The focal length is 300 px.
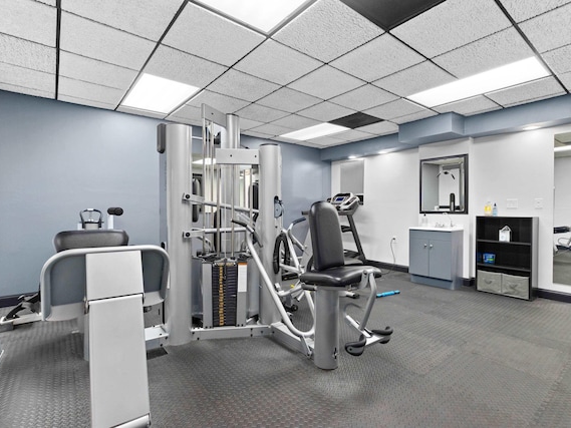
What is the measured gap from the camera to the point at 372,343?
219cm

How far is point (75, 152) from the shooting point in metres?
4.35

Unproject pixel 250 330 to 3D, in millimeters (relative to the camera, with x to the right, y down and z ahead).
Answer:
(-331, 1114, 2898)

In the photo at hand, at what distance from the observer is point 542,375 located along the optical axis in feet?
7.10

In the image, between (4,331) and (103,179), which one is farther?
(103,179)

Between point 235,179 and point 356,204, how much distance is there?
3071mm

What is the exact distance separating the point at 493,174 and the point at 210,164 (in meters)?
4.37

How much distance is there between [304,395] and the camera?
197 cm

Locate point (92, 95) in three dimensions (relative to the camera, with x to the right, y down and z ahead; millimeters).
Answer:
(-2467, -1522, 3978)

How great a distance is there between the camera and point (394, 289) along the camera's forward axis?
4.69 metres

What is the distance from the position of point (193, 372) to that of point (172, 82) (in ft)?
10.2

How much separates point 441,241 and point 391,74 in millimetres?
2826

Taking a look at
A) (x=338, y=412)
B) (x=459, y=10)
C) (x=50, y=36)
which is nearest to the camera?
(x=338, y=412)

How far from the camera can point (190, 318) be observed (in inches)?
109

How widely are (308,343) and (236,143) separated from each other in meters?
2.16

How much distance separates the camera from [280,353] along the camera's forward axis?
258 centimetres

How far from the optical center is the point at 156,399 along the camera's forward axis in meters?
1.96

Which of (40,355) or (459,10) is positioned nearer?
(459,10)

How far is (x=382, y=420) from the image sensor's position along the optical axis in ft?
5.64

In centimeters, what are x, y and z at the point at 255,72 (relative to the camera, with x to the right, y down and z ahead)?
(-32, -152, 324)

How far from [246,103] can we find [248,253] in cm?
225

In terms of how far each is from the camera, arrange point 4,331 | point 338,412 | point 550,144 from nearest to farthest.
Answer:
point 338,412 < point 4,331 < point 550,144

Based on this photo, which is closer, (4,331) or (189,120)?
(4,331)
